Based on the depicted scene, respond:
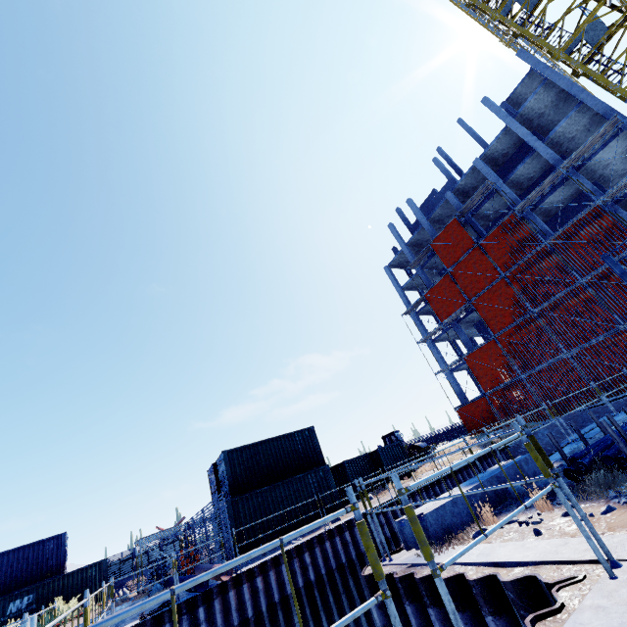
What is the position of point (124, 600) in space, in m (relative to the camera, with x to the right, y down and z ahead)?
(-10.27, 15.61, 17.08)

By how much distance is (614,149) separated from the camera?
79.5 feet

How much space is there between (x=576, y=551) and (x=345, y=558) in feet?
40.1

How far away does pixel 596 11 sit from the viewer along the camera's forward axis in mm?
13805

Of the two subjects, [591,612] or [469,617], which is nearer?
[591,612]

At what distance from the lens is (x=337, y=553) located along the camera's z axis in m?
12.9

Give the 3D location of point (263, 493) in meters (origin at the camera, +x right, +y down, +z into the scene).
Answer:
(-2.64, 9.41, 16.41)

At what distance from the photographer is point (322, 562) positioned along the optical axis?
41.0ft

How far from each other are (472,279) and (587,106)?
1569 cm

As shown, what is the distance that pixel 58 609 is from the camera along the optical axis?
19.1 metres

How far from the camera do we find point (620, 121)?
22.3m

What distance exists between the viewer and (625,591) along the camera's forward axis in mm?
2498

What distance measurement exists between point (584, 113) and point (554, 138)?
2.32 metres

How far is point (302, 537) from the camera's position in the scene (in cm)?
1441

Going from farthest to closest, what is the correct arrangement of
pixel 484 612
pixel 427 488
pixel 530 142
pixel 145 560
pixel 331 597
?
pixel 530 142 > pixel 145 560 > pixel 427 488 > pixel 331 597 > pixel 484 612

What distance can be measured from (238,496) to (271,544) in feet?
58.8

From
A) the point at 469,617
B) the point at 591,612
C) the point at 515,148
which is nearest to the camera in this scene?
the point at 591,612

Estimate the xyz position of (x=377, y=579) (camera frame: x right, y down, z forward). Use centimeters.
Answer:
(42, 172, 203)

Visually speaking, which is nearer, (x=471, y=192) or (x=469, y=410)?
(x=469, y=410)

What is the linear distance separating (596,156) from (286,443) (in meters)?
31.3

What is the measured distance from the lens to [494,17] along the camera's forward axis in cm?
1744

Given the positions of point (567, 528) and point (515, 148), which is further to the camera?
point (515, 148)

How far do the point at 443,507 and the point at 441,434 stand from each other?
1350 inches
